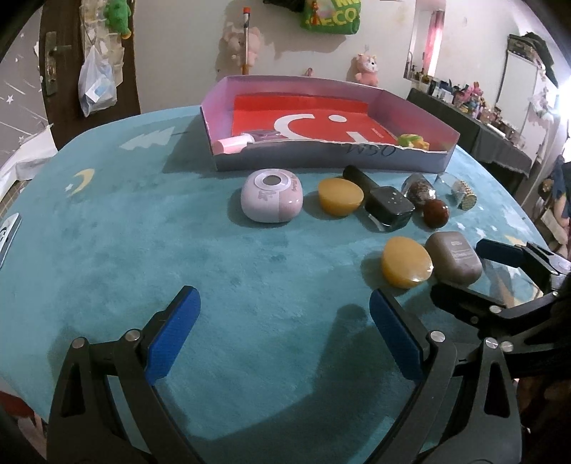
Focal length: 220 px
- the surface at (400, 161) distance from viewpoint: 221mm
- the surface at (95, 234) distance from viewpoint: 138mm
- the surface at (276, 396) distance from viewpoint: 82mm
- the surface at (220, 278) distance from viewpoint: 126mm
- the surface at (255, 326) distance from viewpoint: 107mm
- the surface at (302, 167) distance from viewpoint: 215mm
